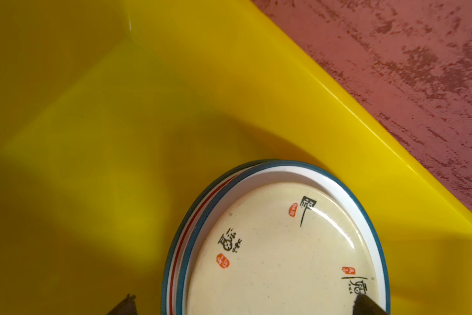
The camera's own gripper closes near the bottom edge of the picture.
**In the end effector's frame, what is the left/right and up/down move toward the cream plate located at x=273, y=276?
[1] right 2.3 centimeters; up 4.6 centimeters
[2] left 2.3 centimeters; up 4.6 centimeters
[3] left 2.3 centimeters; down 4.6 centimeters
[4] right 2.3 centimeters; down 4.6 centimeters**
[4]

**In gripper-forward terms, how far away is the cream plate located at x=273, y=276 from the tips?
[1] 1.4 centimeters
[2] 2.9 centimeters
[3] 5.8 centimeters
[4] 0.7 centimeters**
[3]

